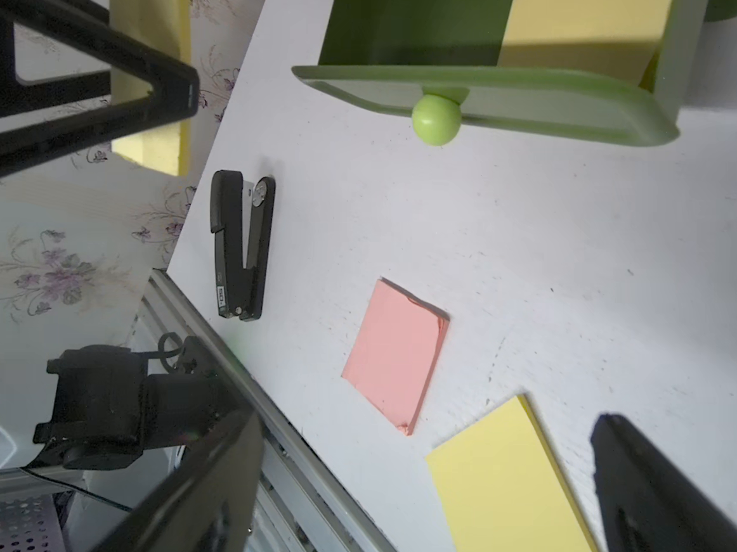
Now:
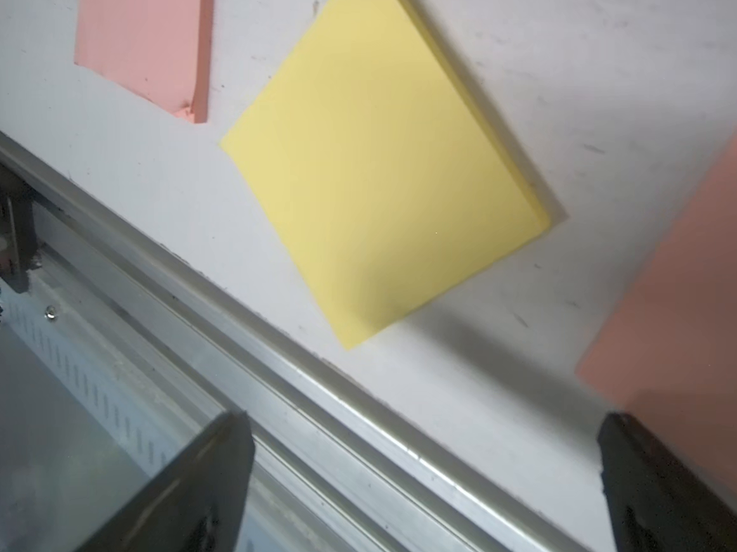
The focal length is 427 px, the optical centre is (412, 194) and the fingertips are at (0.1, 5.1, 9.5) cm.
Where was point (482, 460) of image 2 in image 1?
out of view
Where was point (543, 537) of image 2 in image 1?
out of view
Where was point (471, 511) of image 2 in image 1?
out of view
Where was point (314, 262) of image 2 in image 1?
[467, 550]
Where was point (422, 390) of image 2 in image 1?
out of view
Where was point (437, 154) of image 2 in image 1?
[544, 506]
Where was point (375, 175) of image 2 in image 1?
[510, 507]
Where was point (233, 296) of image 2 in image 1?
out of view
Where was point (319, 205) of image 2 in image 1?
[475, 512]
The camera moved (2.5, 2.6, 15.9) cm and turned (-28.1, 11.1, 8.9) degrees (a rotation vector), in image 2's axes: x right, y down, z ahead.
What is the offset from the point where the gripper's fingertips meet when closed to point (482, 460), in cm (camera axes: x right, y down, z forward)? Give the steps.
Match in image 1: out of view, so can't triangulate
Depth ≈ 12.4 cm
Right of the camera ≈ 2.0 cm
Down from the camera ≈ 7.2 cm
Offset = (right, down, depth) - fingertips = (2.0, 7.2, 12.4) - (0.1, 5.1, 9.5) = (1.9, 2.1, 2.9) cm
Between the fingers? no
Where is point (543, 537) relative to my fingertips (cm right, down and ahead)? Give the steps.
Match in image 1: out of view, so can't triangulate
Depth ≈ 12.0 cm
Right of the camera ≈ 3.7 cm
Down from the camera ≈ 9.0 cm
Offset = (right, down, depth) - fingertips = (3.7, 9.0, 12.0) - (0.1, 5.1, 9.5) = (3.6, 3.9, 2.5) cm
Between the fingers? no
